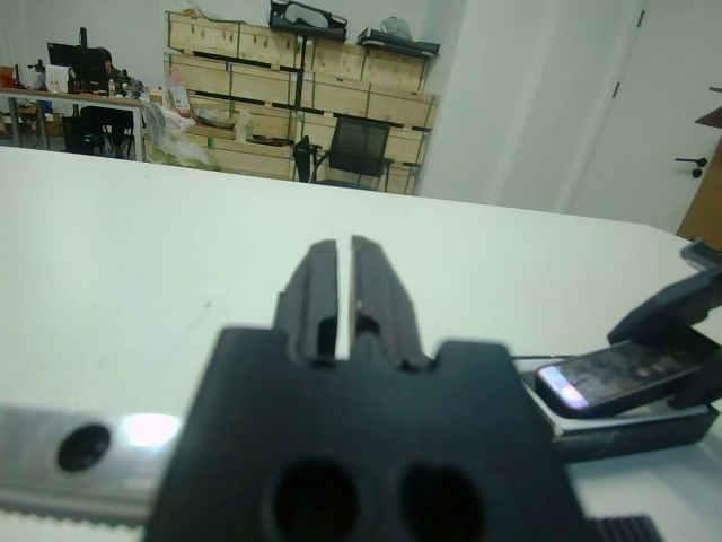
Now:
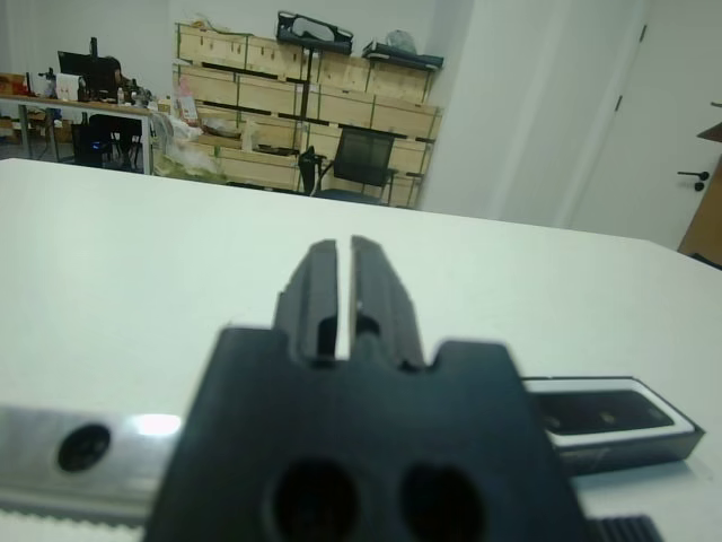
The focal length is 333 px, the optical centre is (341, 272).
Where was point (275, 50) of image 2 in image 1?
[268, 37]
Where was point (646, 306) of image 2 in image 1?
[649, 288]
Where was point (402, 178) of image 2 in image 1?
[398, 168]
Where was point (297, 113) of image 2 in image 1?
[291, 102]
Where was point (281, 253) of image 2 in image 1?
[271, 237]
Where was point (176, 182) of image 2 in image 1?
[169, 169]
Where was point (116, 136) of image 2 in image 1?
[108, 128]
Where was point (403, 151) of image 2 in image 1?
[399, 141]
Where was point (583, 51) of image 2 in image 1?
[581, 36]
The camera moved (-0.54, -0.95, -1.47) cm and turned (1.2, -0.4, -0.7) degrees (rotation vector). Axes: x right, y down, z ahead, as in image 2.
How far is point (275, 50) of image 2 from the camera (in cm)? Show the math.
Match in image 1: (268, 37)
Lens distortion: small
Without the rotation = (268, 37) rotated by (-1.2, 0.4, 0.7) degrees = (274, 47)
Disparity in y = 47 - 50 = -3 px, too small to triangulate
Depth: about 242.9 cm
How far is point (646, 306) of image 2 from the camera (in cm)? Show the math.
Match in image 1: (649, 288)
Lens distortion: small
Without the rotation = (649, 288) rotated by (-1.2, 0.4, 0.7) degrees = (653, 299)
Disparity in x = 653 - 646 = 7 px, too small to triangulate
Depth: about 39.8 cm
